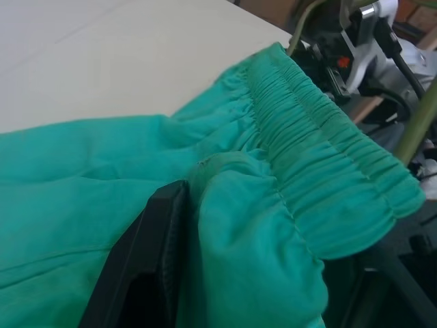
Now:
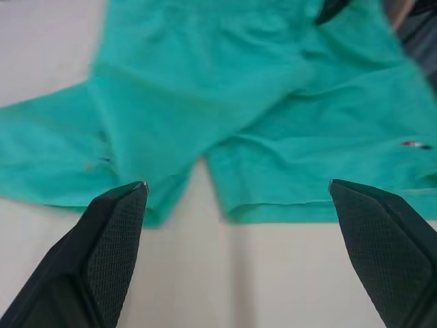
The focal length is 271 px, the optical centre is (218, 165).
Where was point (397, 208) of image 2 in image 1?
on the gripper
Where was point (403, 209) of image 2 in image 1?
on the gripper
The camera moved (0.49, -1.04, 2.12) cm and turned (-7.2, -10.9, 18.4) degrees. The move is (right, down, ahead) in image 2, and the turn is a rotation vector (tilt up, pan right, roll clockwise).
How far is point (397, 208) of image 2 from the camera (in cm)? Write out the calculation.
In image 1: it moves with the camera, so can't triangulate
Depth by eye ≈ 6.9 cm
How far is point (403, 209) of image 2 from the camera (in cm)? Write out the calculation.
In image 1: it moves with the camera, so can't triangulate
Depth by eye ≈ 6.8 cm
